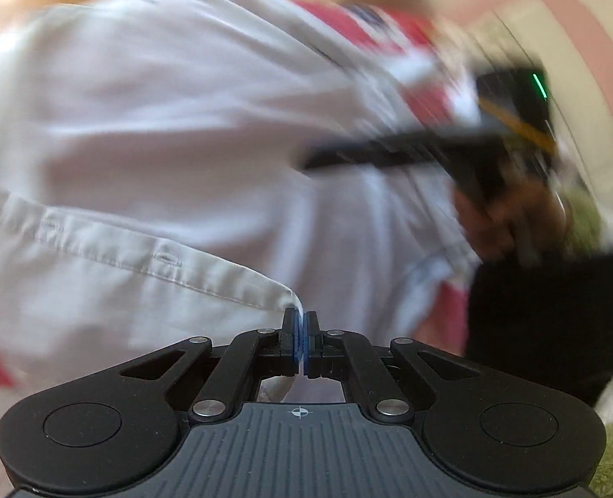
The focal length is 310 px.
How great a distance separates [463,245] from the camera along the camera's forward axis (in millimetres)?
430

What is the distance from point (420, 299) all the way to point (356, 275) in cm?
11.4

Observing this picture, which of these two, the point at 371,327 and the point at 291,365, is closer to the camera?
the point at 291,365

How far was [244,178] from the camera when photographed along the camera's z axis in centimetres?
26.0

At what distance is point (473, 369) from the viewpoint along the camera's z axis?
7.3cm

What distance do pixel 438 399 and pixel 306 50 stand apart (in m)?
0.390

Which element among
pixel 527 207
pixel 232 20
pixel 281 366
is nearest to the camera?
pixel 281 366

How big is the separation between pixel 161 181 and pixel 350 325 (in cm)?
21.8

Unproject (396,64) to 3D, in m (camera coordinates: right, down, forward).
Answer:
(0.163, -0.332, 0.472)

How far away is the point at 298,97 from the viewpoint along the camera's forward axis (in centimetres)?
29.9

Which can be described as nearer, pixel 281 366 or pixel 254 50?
pixel 281 366

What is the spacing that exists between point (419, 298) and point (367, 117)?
239 millimetres

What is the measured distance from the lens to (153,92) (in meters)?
0.217

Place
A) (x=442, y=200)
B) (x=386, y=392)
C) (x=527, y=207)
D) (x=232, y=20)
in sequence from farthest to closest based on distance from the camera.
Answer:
(x=442, y=200) > (x=232, y=20) > (x=527, y=207) > (x=386, y=392)

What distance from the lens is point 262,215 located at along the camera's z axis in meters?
0.264

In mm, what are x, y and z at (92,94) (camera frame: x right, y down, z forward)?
(-176, -126, 186)

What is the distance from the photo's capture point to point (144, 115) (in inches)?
8.28

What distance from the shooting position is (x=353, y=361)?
0.081 m

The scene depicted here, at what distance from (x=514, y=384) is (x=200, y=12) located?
393mm

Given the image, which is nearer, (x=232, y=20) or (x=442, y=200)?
(x=232, y=20)

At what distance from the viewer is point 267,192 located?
27.2cm

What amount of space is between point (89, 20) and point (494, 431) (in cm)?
39.1

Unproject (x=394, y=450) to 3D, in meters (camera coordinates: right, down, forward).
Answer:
(0.017, 0.039, 0.048)
